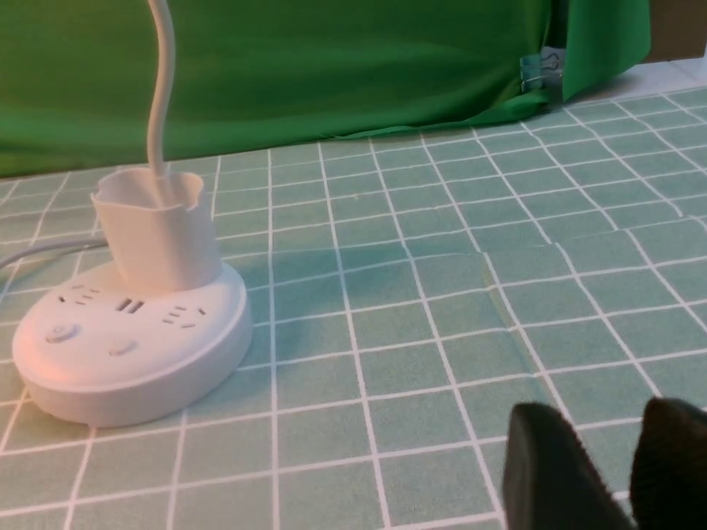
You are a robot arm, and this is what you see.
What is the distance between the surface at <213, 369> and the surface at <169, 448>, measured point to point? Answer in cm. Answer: 4.9 cm.
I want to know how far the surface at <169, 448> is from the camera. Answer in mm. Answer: 340 mm.
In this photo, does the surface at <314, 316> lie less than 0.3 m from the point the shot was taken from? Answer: No.
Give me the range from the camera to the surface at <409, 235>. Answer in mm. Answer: 489 mm.
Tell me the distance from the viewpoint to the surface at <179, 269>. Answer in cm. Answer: 39.8 cm.
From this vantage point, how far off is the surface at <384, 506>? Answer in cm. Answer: 29.9 cm.
